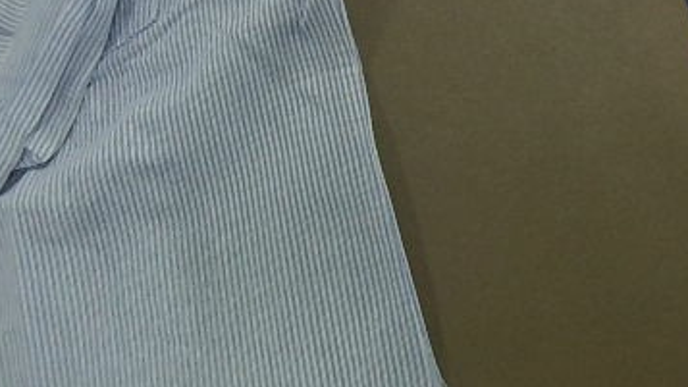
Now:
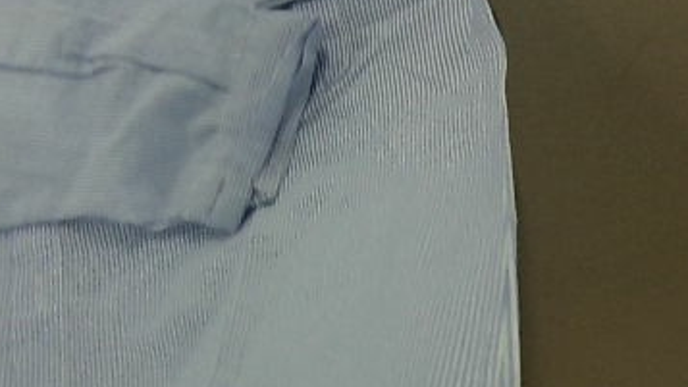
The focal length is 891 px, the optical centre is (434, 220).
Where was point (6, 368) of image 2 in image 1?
out of view
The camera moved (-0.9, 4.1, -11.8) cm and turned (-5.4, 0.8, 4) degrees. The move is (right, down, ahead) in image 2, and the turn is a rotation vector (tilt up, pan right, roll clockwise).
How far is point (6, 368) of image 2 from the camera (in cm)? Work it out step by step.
Match in image 1: out of view, so can't triangulate
Depth ≈ 37.7 cm
